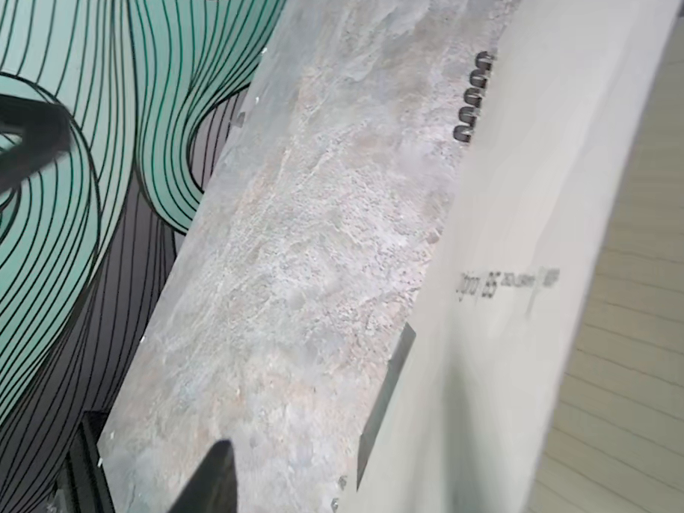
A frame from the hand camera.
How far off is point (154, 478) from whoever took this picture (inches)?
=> 15.7
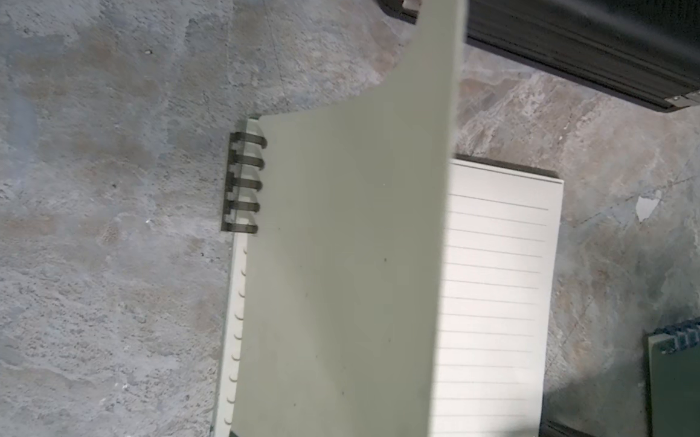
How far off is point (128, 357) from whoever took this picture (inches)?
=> 7.8
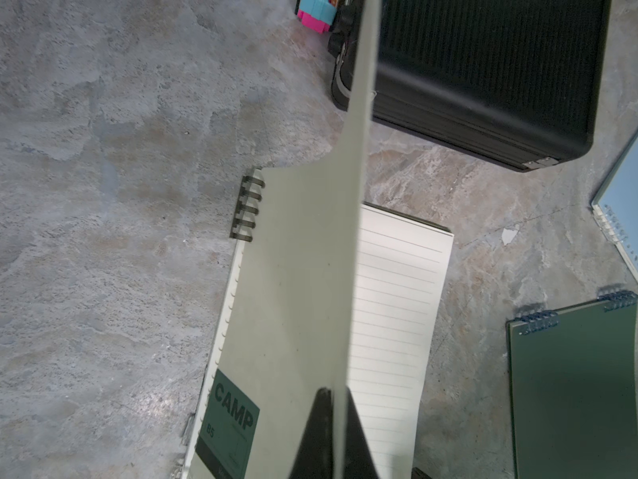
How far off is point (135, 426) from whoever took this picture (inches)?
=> 7.5
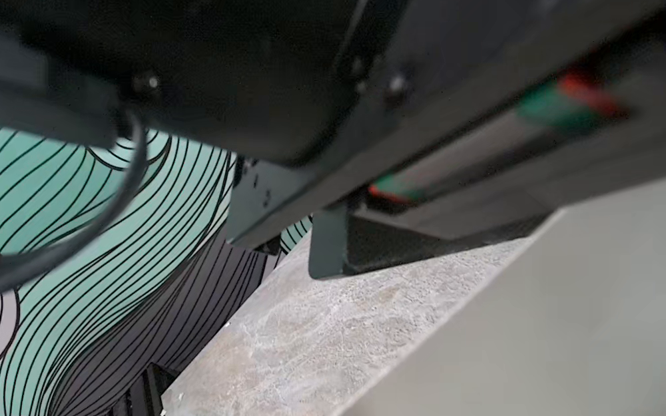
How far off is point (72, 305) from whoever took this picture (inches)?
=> 16.0
